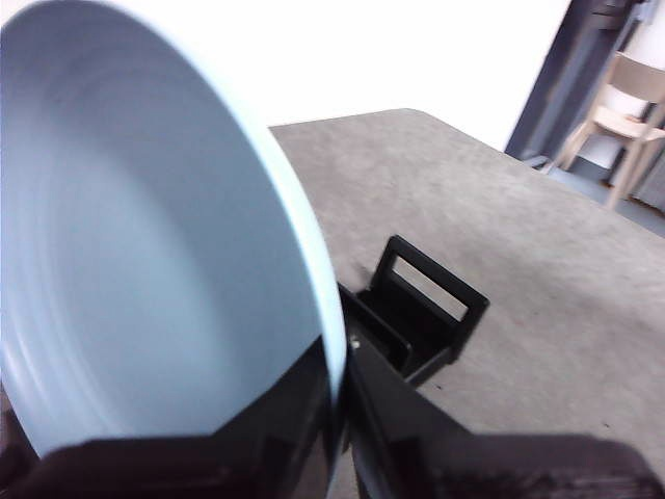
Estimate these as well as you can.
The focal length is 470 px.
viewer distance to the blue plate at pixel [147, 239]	174 millimetres
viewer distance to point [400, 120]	1008 millimetres
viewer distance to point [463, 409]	427 millimetres
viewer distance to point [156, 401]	189 millimetres
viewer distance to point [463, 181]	824 millimetres
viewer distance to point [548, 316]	568 millimetres
